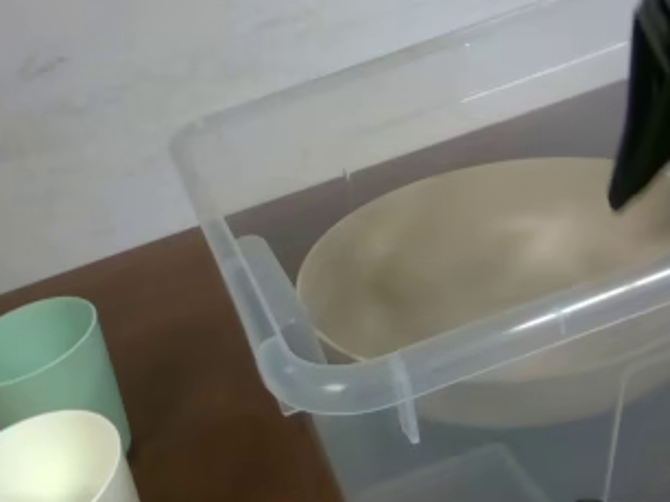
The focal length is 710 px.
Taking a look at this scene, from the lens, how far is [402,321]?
40.4 cm

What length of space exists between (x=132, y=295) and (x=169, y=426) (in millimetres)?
172

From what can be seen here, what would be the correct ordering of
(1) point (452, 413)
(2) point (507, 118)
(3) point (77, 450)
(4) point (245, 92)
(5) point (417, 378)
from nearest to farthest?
(5) point (417, 378) → (1) point (452, 413) → (3) point (77, 450) → (2) point (507, 118) → (4) point (245, 92)

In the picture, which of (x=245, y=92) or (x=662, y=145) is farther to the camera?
(x=245, y=92)

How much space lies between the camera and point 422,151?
450 millimetres

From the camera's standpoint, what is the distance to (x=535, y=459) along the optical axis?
23.1 cm

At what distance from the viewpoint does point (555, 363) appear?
0.213 metres

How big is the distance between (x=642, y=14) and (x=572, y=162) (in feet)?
0.403

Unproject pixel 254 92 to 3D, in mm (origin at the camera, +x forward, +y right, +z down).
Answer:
(597, -69, -132)

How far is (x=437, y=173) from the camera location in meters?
0.444

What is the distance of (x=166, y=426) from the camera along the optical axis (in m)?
0.387

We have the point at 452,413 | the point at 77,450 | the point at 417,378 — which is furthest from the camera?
the point at 77,450

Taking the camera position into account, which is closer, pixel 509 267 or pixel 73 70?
pixel 509 267

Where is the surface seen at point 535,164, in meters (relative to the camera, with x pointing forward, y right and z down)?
(0.426, 0.111, -0.048)

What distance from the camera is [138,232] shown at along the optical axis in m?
0.609

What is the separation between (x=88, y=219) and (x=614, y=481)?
0.471 m

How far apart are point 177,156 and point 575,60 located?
9.69 inches

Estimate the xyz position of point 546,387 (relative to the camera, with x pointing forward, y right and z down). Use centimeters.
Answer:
(21.6, 6.1, 4.0)

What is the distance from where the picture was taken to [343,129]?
42.8 centimetres

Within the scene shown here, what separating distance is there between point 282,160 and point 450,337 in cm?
25.1

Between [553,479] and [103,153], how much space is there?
0.456 metres

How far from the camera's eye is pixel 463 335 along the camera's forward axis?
193mm

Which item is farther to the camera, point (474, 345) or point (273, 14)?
point (273, 14)
